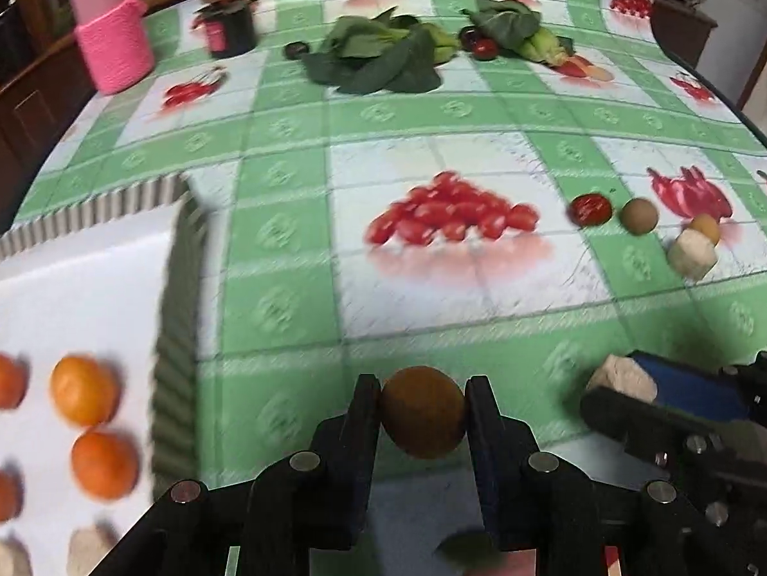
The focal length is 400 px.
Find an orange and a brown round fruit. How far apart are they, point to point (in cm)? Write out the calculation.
Orange: pixel (88, 403), depth ≈ 11.9 cm
Brown round fruit: pixel (420, 403), depth ≈ 10.7 cm
Difference in the image plane ≈ 14.1 cm
Depth difference = 11.9 − 10.7 = 1.2 cm
Total distance = √(difference in the image plane² + depth difference²) = √(14.1² + 1.2²) = 14.2 cm
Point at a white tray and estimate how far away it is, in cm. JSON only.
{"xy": [98, 278], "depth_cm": 17.5}
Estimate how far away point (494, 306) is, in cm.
18.3
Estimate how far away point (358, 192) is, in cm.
21.8
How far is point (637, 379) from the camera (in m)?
0.135
